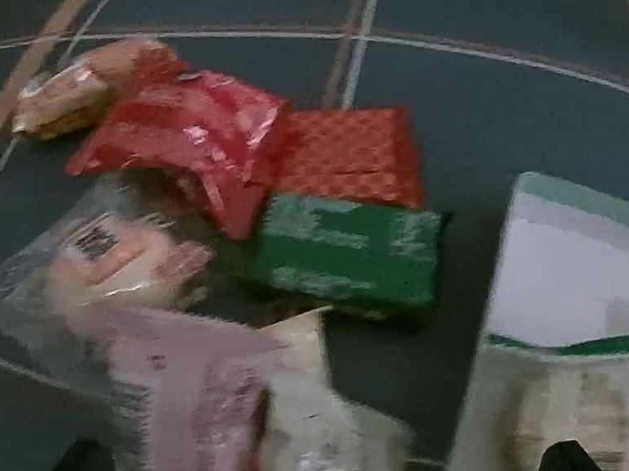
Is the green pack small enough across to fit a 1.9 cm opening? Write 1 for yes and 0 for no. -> 0
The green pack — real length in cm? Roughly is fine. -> 7
